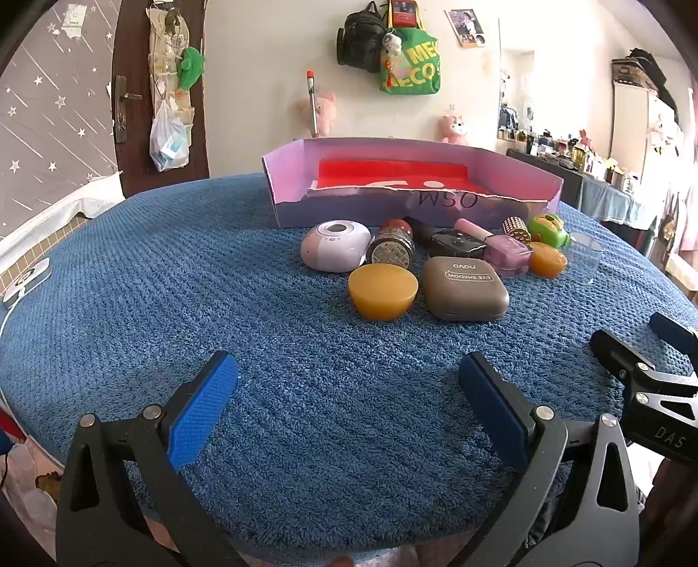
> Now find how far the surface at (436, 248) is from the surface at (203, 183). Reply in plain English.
The distance from the surface at (203, 183) to the surface at (436, 248) is 46.9 centimeters.
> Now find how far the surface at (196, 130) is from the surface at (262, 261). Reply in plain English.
The distance from the surface at (262, 261) to the surface at (196, 130) is 143.7 centimeters.
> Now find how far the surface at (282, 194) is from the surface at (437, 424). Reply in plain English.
The distance from the surface at (437, 424) to the surface at (282, 194) is 24.6 centimeters.
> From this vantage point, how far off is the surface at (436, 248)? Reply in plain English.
The photo places the surface at (436, 248) at a depth of 18.2 centimeters.
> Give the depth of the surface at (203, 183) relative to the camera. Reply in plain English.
The camera's distance to the surface at (203, 183) comes out to 45.3 centimeters.
